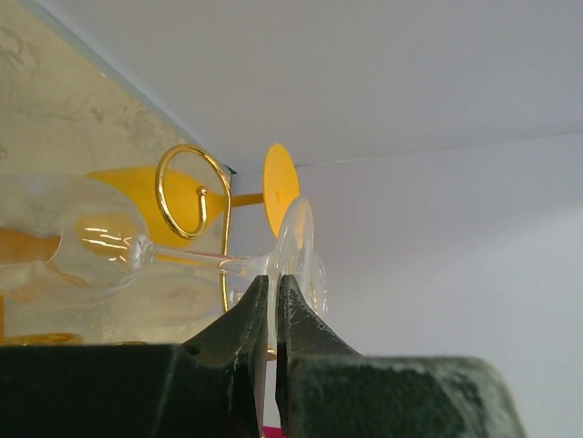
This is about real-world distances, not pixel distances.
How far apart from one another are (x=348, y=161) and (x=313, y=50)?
36.7 centimetres

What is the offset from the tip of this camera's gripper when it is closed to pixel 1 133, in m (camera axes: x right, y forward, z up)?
(-0.323, 0.245, 0.124)

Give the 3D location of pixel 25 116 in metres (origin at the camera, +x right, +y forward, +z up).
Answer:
(-0.324, 0.419, 0.126)

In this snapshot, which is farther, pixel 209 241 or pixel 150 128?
pixel 209 241

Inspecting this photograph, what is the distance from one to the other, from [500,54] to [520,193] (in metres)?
0.33

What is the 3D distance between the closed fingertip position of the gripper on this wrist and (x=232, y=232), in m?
0.78

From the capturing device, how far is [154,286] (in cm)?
60.7

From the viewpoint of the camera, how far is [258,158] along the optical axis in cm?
87.8

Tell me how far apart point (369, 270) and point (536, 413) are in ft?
1.30

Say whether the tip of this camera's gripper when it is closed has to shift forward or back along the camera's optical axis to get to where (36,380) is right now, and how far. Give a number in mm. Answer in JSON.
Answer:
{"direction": "back", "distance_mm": 117}

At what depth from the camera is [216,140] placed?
79.6cm

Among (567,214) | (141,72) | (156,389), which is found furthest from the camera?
(567,214)

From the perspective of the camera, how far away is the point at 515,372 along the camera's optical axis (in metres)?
0.67

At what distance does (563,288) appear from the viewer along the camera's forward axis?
674 mm

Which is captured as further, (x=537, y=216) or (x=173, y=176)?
(x=537, y=216)

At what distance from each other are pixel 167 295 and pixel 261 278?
1.816ft

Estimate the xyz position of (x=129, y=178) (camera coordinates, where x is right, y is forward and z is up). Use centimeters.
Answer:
(-13.1, 27.7, 3.4)

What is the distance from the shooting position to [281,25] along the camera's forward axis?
491 millimetres

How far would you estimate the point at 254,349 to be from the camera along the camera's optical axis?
3.07 inches

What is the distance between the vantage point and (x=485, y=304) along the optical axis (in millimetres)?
706

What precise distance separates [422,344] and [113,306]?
1.902 ft

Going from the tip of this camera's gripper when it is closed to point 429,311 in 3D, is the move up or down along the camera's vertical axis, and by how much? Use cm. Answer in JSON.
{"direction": "down", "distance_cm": 16.1}

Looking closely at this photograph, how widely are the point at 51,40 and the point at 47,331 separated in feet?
1.22

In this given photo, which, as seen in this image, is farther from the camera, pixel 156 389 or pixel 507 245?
pixel 507 245

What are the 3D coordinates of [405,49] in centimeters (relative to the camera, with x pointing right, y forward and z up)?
(16.4, 52.7, 25.8)

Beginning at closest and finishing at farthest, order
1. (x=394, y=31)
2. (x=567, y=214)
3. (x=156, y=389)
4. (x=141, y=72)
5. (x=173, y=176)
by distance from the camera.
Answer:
1. (x=156, y=389)
2. (x=173, y=176)
3. (x=394, y=31)
4. (x=141, y=72)
5. (x=567, y=214)

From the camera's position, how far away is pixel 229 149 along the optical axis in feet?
2.73
